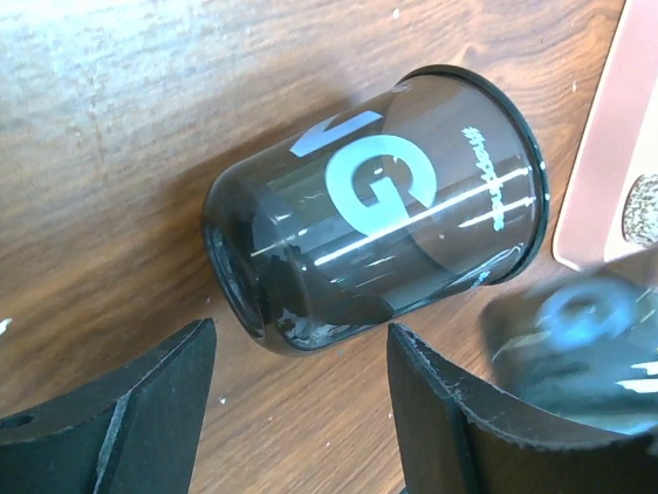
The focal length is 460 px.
- depth of the spot at (73, 193)
A rough figure will do. Answer in a sentence.
- Seen from the camera, the spot at (73, 193) lies at a depth of 5 inches.
- Compute the depth of the spot at (259, 306) in camera coordinates. A rough figure will do. Answer in a sentence.
- The distance from the camera to the spot at (259, 306) is 5 inches.
- Say which is more distant from the camera: the spot at (93, 9) or the spot at (307, 429). Answer in a sentence.
- Of the two, the spot at (93, 9) and the spot at (307, 429), the farther is the spot at (307, 429).
- Who is nearer to the camera, the spot at (446, 438) or the spot at (384, 444)? Answer in a sentence.
- In the depth comparison of the spot at (446, 438) and the spot at (384, 444), the closer one is the spot at (446, 438).
- For this image, determine the depth of the spot at (53, 214). A rough figure will do. Answer in a sentence.
- Measured from the camera, the spot at (53, 214) is 5 inches away.
